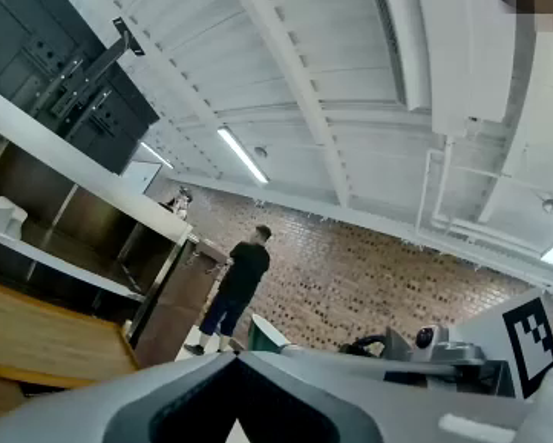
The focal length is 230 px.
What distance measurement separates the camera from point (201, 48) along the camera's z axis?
7.494 ft

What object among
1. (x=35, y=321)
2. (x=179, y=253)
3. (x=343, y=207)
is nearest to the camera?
(x=35, y=321)

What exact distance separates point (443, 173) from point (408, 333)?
196.9 centimetres

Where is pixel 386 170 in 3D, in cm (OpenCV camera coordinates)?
(140.3, -64.8, 287.2)

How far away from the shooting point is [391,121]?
7.220 feet

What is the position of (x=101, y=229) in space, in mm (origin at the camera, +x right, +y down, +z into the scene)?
(-809, 22, 892)

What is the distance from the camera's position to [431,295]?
2.790m

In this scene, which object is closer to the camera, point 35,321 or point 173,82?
point 35,321

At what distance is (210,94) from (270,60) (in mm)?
1254

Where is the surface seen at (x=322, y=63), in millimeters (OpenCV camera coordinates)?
(456, -1446, 1953)

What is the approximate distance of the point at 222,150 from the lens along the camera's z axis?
4451mm

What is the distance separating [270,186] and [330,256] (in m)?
1.860

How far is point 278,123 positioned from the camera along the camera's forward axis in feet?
9.990

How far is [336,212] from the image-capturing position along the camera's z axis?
151.92 inches

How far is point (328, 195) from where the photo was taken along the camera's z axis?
12.995 feet

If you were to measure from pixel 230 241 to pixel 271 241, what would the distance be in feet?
2.842

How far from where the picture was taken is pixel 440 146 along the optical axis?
79.96 inches

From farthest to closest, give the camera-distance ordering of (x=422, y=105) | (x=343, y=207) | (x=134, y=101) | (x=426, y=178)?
(x=343, y=207) > (x=426, y=178) > (x=422, y=105) > (x=134, y=101)

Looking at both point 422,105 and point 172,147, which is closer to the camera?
point 422,105

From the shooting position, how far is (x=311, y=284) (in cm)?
336.4

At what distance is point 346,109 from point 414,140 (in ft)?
2.479

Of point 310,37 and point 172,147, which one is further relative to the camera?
point 172,147

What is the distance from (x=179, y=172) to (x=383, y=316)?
545.0cm
